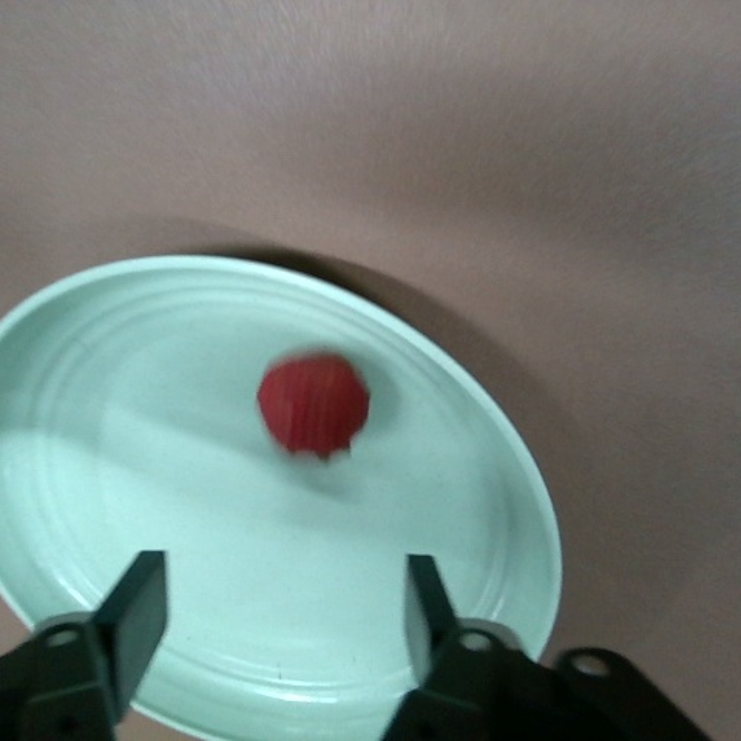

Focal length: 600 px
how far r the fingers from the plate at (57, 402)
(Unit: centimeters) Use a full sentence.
Distance from the claw tips to the plate at (57, 402) is estimated at 10.3 centimetres.
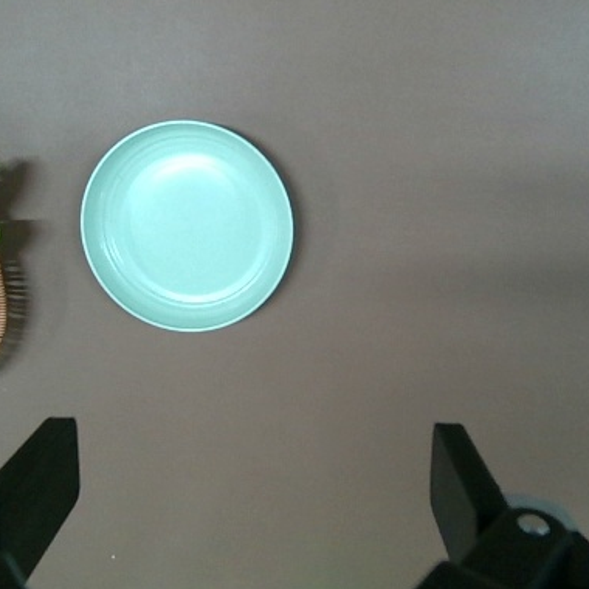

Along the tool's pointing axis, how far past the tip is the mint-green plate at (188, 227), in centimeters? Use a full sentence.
Moving straight along its axis, the tool tip reaches the level of the mint-green plate at (188, 227) after 41.8 centimetres.
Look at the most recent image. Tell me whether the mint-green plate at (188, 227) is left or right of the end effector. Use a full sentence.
To reach the mint-green plate at (188, 227), the hand has to go left.
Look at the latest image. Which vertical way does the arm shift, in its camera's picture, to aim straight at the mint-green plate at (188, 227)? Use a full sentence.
To point straight at the mint-green plate at (188, 227), the robot's hand shifts in its camera picture up.
